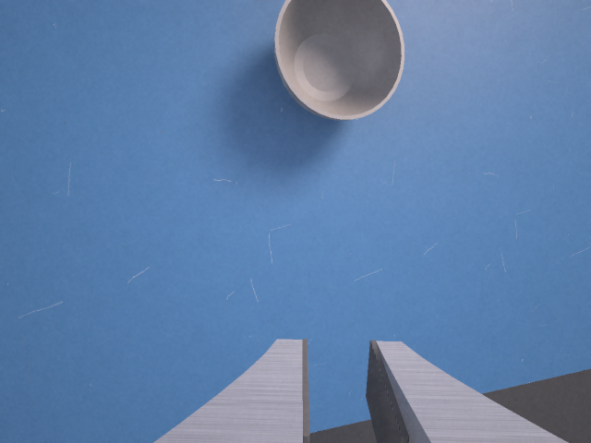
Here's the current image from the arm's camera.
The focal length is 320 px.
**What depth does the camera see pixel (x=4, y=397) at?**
~25.9 centimetres

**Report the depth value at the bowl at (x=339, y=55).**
~30.1 centimetres

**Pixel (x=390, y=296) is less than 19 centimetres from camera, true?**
Nope

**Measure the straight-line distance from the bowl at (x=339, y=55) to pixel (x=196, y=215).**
~19.7 centimetres

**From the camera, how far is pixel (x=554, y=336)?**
~40.5 centimetres

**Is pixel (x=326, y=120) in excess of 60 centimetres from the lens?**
Nope

